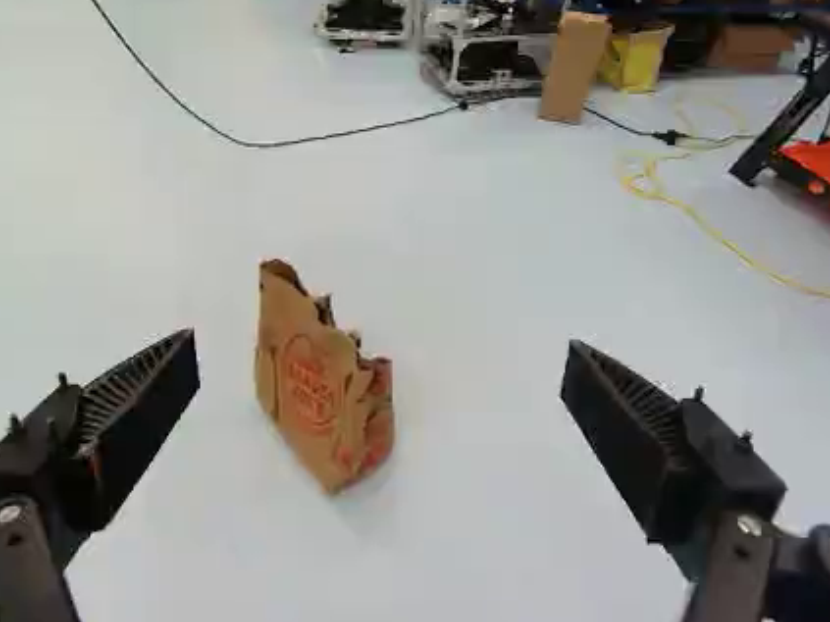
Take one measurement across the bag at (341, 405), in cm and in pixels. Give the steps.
Physical span ≈ 39.8 cm
Edge pixels: (260, 311), (385, 457)
Span in pixels = √((385 − 260)² + (457 − 311)²) = 192 px
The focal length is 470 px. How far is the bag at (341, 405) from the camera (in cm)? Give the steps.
Depth = focal length × physical span / span in pixels = 470 × 39.8 / 192 = 97.4 cm
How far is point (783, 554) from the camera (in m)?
0.10
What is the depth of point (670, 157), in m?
1.96
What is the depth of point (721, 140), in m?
2.08
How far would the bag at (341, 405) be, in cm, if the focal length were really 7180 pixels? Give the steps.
Depth = focal length × physical span / span in pixels = 7180 × 39.8 / 192 = 1488.4 cm
